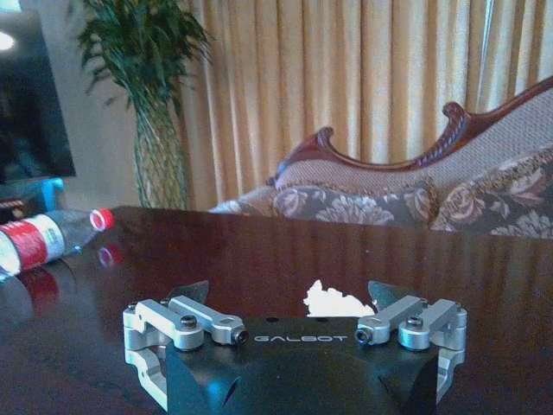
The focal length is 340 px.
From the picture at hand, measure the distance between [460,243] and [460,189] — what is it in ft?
3.27

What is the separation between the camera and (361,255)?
1.304 ft

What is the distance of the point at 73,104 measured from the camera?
236.6 cm

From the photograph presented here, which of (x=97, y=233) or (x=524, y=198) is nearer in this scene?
(x=97, y=233)

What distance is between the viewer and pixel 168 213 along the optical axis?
64.9cm

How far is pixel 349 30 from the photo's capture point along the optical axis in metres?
1.98

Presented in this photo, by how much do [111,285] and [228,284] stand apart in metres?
0.14

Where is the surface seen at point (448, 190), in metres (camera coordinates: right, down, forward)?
(0.709, -0.075, 1.358)

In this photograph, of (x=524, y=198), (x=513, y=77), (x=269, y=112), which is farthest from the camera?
(x=269, y=112)

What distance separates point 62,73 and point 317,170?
1909 mm

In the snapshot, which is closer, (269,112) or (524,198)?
(524,198)

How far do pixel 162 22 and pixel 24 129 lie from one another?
1.04m

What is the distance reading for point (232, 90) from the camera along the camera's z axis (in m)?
2.41

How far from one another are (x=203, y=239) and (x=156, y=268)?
95 mm

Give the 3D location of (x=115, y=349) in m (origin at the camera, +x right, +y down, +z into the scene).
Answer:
(-0.128, 0.114, 0.272)

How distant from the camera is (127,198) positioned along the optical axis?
2782mm

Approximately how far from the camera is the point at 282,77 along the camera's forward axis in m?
2.24

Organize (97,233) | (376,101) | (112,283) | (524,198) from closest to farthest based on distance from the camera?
1. (112,283)
2. (97,233)
3. (524,198)
4. (376,101)

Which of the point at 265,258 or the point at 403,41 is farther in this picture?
the point at 403,41

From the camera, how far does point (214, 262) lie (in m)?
0.42

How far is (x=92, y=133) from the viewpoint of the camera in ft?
8.21

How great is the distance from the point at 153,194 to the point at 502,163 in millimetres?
1887

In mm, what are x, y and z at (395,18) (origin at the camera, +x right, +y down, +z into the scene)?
(679, -1061, 1867)
